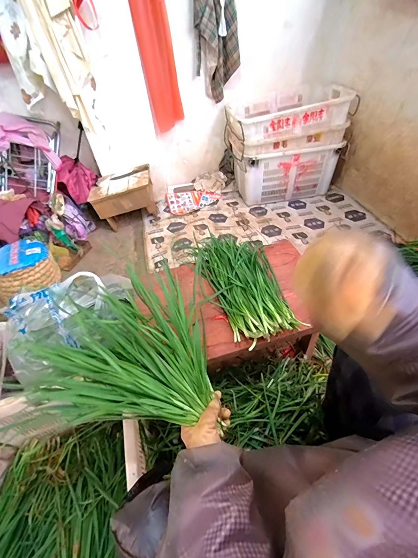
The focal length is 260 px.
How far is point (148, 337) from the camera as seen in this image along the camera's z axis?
19.66 inches

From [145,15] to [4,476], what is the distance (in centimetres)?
184.3

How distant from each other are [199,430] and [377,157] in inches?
61.75

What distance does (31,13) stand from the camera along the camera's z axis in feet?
3.325

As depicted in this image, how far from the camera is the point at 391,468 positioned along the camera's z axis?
261 millimetres

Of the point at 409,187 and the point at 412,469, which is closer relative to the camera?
the point at 412,469

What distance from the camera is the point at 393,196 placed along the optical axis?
53.46 inches

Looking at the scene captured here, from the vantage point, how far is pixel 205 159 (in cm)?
181.5

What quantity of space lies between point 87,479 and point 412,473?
0.746 meters

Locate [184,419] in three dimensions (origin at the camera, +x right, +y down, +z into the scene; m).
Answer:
(-0.041, 0.240, 0.449)

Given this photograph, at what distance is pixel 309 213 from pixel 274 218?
0.211 metres

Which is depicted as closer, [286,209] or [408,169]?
[408,169]

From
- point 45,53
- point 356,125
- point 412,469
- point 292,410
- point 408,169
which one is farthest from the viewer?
point 356,125

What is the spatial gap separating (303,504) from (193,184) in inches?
70.92

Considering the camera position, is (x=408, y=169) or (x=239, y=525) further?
(x=408, y=169)

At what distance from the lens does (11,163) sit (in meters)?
1.377

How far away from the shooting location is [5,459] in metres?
0.726

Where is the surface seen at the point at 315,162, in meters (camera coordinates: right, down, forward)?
(0.609, -0.663, 1.501)

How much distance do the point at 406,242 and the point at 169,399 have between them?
1.421m

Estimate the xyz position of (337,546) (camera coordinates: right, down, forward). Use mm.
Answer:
(112, 233, 229)

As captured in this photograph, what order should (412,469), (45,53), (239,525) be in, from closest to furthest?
(412,469) < (239,525) < (45,53)

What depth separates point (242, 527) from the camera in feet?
1.125

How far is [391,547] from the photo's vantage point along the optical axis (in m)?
0.206
